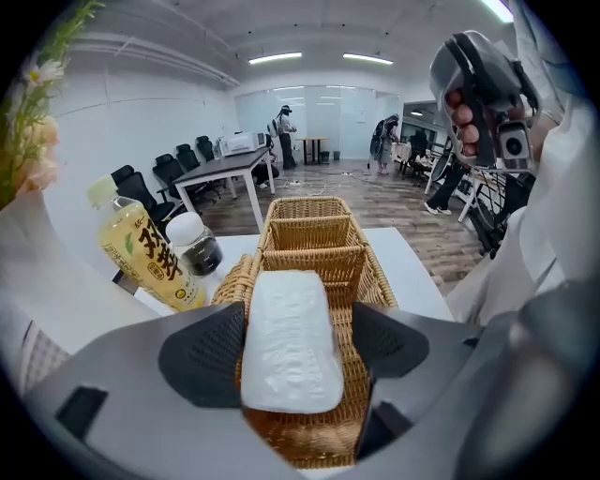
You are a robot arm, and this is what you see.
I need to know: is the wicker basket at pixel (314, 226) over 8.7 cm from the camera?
yes
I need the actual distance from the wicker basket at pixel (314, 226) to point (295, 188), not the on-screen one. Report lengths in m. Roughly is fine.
Roughly 2.36 m in a straight line.
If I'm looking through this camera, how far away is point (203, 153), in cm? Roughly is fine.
Point (203, 153) sits about 249 cm away.
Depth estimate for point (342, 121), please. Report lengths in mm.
The depth is 3491 mm.
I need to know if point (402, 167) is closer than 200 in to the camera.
yes
